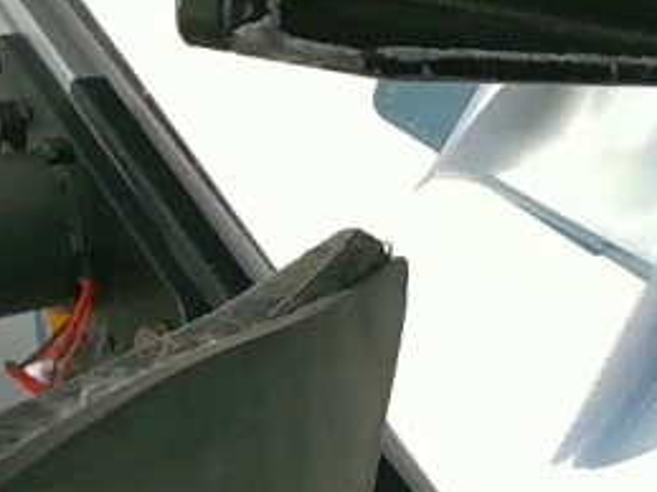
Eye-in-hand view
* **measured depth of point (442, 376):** 29 cm.
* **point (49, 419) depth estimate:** 9 cm.
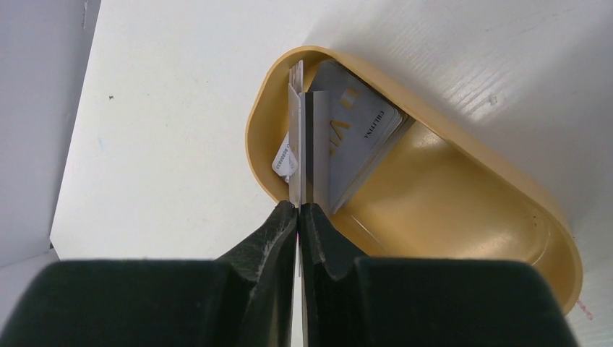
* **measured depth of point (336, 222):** 22 cm.
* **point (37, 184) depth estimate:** 58 cm.
